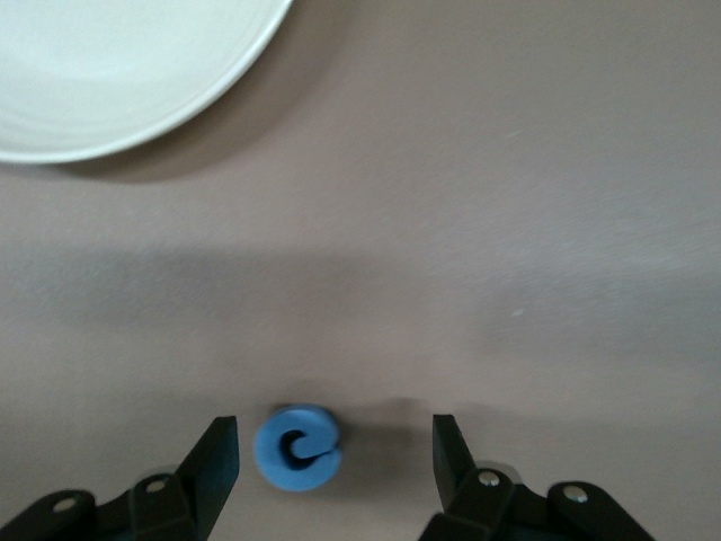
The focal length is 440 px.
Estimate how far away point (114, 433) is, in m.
0.179
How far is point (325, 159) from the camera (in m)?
0.175
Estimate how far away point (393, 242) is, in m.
0.173
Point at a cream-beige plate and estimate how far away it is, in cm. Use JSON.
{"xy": [112, 78], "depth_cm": 17.6}
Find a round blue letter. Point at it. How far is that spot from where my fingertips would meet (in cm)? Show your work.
Where the fingertips would meet: pixel (334, 431), depth ≈ 16.4 cm
Round blue letter: pixel (297, 448), depth ≈ 16.7 cm
Ahead = object depth - fingertip depth = 16.7 - 16.4 = 0.3 cm
Right of the fingertips ≈ -1.4 cm
Down from the fingertips ≈ 0.8 cm
Total distance = √(ahead² + right² + down²) = √(0.3² + (-1.4)² + 0.8²) = 1.6 cm
